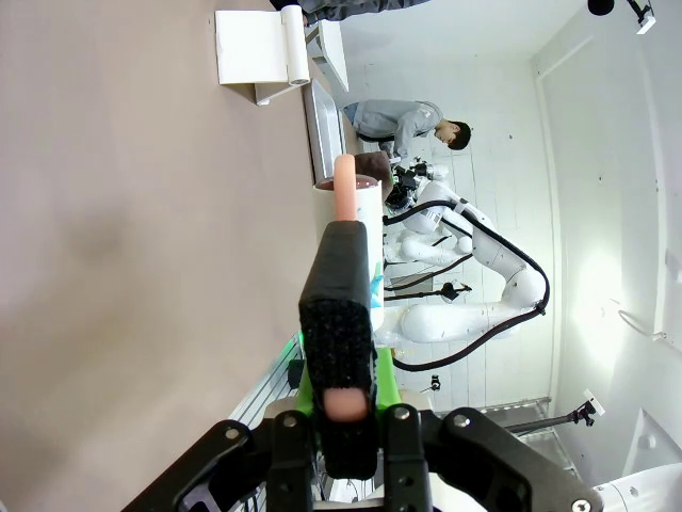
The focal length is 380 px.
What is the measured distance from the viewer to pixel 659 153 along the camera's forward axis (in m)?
1.728

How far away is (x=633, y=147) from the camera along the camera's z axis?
79.10 inches

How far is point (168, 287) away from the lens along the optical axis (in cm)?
28.8

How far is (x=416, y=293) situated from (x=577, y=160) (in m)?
1.925

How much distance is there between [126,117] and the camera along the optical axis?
0.237 meters

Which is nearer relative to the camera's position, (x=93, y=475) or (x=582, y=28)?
(x=93, y=475)

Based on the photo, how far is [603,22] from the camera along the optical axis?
189.3 cm

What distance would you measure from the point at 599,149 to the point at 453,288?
1.663 m

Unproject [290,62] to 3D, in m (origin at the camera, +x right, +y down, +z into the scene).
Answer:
(-0.071, -0.260, 0.416)

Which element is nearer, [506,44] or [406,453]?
[406,453]

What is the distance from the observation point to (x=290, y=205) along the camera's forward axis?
641mm

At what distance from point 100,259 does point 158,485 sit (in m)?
0.189

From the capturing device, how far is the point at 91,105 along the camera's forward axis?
0.197 m

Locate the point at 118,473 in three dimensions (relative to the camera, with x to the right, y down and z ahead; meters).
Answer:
(-0.150, 0.129, 0.197)

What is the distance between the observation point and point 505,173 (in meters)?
3.689

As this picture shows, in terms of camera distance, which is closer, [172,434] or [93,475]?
[93,475]

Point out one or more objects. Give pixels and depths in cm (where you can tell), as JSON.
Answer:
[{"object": "cup", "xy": [375, 213]}, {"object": "tabletop", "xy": [128, 267], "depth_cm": 24.0}]

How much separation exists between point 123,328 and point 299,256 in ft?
1.515
